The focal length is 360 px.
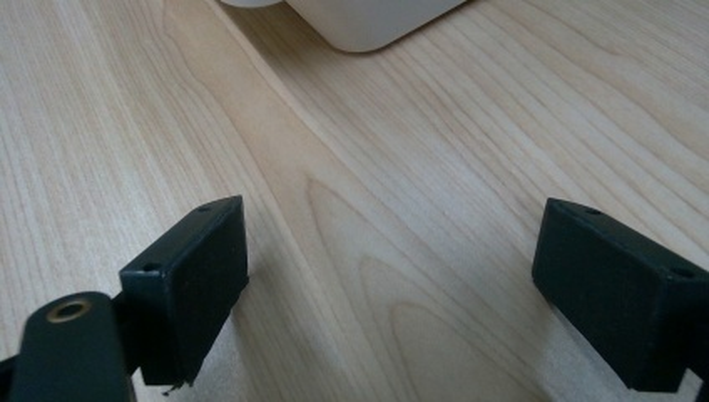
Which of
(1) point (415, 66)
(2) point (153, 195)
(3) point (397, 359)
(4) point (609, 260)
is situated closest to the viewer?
(4) point (609, 260)

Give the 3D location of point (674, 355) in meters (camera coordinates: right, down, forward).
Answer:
(0.054, 0.026, 0.060)

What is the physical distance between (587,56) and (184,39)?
0.163 metres

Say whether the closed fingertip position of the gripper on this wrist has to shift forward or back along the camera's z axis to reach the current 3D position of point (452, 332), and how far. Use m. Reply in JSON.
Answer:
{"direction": "back", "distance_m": 0.018}

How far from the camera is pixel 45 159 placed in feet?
0.405

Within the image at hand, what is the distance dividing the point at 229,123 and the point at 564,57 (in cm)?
13.0

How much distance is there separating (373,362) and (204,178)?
77 millimetres

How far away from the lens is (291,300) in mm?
99

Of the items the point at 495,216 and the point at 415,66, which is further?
the point at 415,66

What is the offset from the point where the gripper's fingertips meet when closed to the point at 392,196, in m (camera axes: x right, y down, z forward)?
(0.003, -0.008, 0.001)

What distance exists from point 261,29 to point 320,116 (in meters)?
0.056

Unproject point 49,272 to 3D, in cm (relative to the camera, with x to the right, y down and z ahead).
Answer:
(-8.8, 2.1, 10.5)

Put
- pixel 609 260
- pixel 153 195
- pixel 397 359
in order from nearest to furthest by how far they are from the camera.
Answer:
pixel 609 260
pixel 397 359
pixel 153 195

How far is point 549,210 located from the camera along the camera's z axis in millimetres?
83

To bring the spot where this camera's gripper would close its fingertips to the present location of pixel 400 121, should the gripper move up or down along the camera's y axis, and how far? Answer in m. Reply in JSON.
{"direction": "up", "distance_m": 0.034}

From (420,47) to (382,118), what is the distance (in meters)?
0.040

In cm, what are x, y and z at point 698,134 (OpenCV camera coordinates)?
(11.7, -2.2, 12.3)

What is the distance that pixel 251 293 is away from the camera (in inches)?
3.95

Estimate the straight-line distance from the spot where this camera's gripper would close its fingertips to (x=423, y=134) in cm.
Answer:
3.5

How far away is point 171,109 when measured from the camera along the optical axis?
0.435ft

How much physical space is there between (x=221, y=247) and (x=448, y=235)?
0.064m

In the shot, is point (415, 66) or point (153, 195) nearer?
point (153, 195)

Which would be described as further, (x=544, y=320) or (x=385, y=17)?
(x=385, y=17)

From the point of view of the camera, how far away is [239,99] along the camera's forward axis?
134 mm

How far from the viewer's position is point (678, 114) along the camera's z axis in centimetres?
12.7

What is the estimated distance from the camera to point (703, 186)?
11.4 cm

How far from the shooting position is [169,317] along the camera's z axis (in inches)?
2.41
